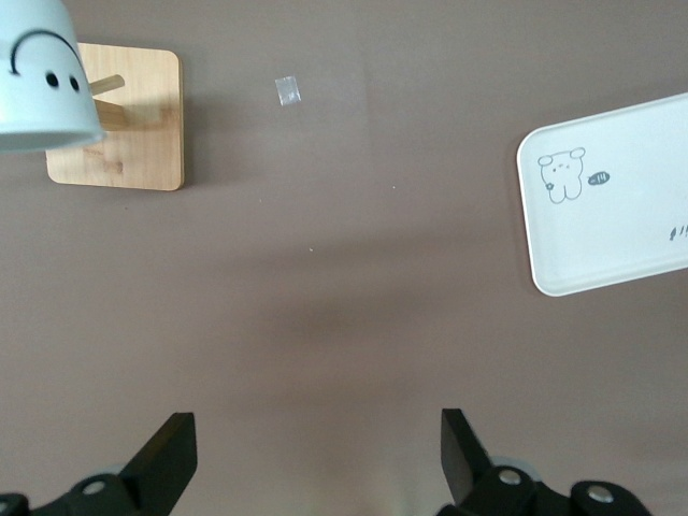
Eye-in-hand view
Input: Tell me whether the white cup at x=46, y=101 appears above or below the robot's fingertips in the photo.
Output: Above.
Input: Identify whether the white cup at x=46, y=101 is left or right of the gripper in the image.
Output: Left.
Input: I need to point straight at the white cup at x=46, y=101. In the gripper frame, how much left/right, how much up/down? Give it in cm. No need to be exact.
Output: Left: 16 cm, up: 15 cm.
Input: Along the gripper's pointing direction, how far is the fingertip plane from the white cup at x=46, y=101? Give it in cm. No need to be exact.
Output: 8 cm.
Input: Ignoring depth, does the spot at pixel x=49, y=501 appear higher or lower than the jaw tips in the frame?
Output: Lower.
